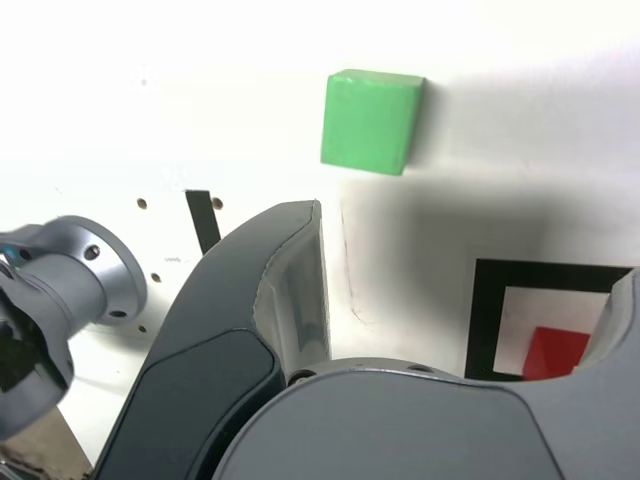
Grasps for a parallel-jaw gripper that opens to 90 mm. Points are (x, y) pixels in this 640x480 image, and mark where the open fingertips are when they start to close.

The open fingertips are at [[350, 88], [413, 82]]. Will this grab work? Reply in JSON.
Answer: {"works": false, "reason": "too_narrow"}

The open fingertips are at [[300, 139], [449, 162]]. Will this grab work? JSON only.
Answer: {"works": true}

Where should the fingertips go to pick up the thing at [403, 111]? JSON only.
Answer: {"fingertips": [[317, 106], [439, 125]]}

